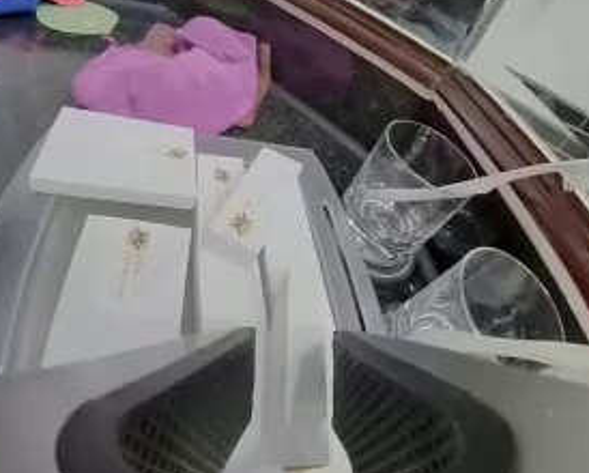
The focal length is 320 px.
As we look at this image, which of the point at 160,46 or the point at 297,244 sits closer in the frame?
the point at 297,244

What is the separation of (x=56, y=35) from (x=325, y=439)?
447mm

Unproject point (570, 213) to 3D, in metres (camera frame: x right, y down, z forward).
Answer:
(0.162, -0.006, 0.157)

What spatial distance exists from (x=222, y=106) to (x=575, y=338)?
30.8 centimetres

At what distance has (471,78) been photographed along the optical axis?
0.223 meters

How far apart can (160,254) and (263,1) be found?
314 millimetres

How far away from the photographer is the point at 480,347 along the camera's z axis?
164 mm

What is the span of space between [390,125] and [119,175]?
17.5cm

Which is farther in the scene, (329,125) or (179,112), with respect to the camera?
(329,125)

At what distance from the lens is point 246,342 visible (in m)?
0.106

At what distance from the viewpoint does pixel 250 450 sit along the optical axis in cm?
11.4

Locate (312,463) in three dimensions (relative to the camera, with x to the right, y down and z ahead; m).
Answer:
(0.007, 0.090, 0.120)

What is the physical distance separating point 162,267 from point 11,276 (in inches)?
2.64

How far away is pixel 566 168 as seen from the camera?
14.3 centimetres

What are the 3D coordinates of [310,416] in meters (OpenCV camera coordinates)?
(0.006, 0.073, 0.129)

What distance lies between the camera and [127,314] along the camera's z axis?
0.414ft

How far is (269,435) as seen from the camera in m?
0.119

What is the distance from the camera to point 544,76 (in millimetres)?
619

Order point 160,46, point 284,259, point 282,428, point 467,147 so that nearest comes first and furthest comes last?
point 282,428
point 284,259
point 467,147
point 160,46

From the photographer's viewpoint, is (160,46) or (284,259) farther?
(160,46)

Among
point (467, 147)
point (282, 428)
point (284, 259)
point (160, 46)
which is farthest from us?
point (160, 46)

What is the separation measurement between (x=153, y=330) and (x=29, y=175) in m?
0.107

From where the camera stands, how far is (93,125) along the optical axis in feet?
0.532
